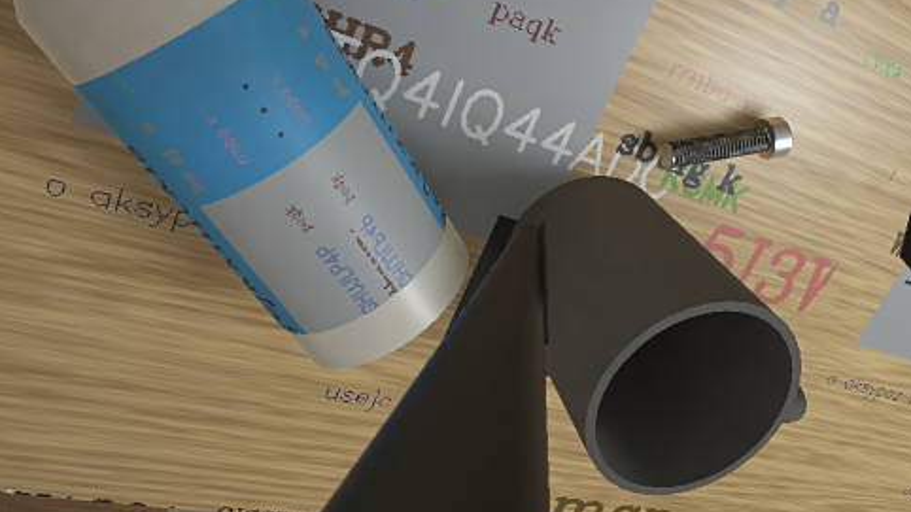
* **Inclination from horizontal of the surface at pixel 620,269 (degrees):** 90 degrees
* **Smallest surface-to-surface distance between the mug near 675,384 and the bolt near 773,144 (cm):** 1.2 cm
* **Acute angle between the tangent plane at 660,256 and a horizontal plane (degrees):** 90 degrees
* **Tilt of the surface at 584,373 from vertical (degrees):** 0 degrees
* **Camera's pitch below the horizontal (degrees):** 59 degrees
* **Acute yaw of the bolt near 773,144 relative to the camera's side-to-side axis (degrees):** 6 degrees
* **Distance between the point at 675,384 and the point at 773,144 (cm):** 9.5 cm
